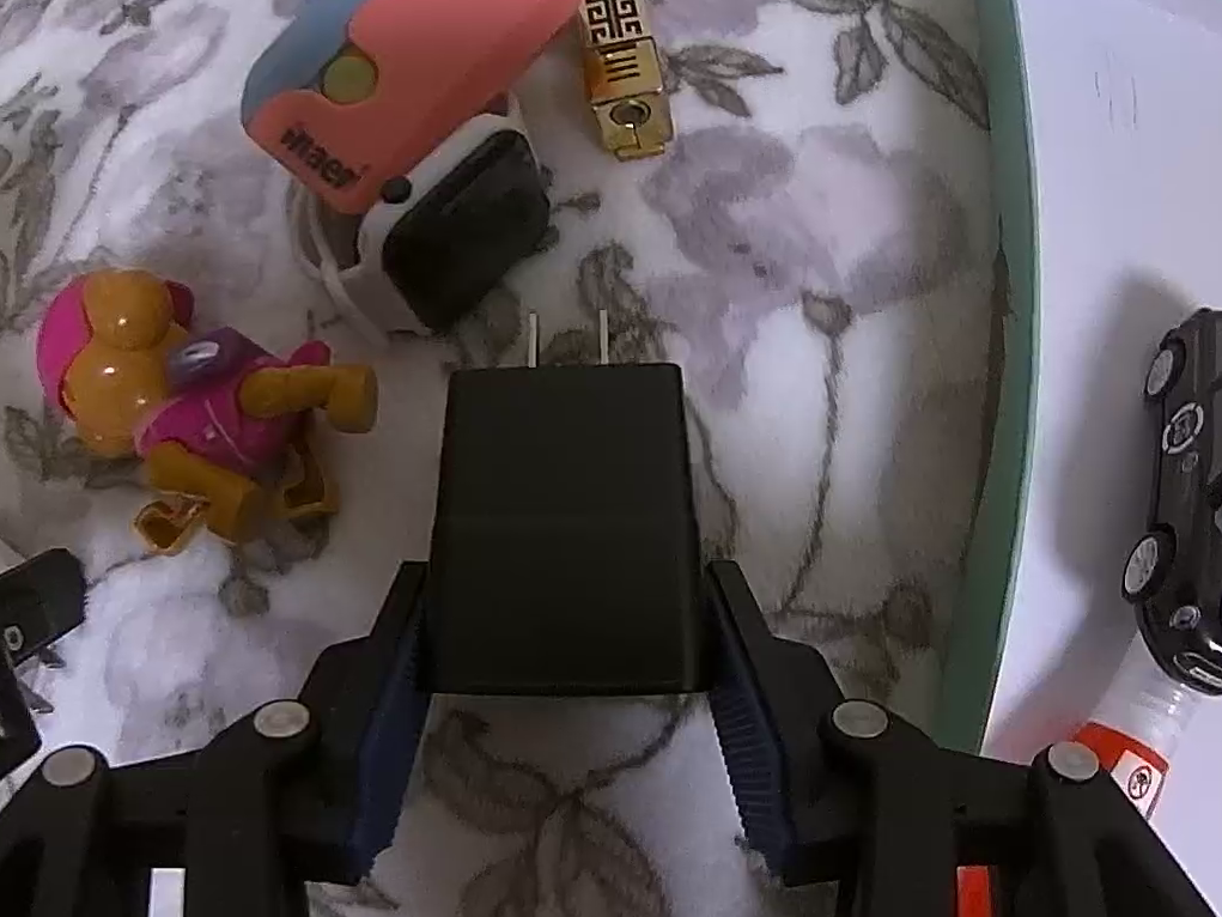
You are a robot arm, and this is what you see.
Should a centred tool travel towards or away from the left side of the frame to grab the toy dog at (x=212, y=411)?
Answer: Towards
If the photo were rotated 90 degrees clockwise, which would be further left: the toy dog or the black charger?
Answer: The black charger
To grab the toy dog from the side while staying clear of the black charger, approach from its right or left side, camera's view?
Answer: Left
